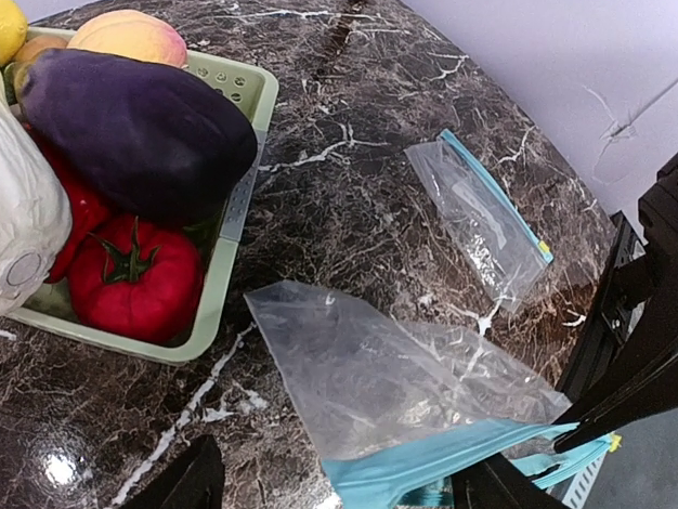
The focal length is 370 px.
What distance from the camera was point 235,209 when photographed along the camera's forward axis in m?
0.187

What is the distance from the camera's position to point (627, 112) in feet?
1.582

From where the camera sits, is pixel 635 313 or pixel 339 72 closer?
pixel 339 72

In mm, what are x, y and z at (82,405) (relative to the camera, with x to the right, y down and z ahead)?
(-160, 95, 181)

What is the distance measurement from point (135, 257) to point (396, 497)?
162mm

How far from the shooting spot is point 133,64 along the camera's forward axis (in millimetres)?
135

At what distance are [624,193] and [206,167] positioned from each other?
73.0 cm

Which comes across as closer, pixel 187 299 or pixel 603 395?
pixel 603 395

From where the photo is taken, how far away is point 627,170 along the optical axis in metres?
0.533

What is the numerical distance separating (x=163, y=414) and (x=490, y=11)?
0.777 m

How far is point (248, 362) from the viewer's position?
0.236 meters

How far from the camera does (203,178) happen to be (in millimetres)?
147

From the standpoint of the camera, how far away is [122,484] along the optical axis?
0.170 metres

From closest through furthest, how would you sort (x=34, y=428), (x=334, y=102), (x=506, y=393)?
(x=34, y=428)
(x=506, y=393)
(x=334, y=102)

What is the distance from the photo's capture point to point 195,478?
67mm

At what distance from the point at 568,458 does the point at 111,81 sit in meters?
0.245

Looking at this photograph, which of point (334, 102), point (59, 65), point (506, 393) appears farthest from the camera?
point (334, 102)

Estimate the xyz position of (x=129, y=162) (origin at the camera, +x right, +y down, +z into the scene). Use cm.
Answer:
(-8.5, -3.7, 13.2)

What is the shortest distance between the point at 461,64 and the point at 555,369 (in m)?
0.494

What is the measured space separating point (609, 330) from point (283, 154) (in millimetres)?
451

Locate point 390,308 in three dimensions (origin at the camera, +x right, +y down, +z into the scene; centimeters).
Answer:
(4.1, 4.3, 29.4)

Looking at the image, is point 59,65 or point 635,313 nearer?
point 59,65

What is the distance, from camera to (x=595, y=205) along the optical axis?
52.8 cm
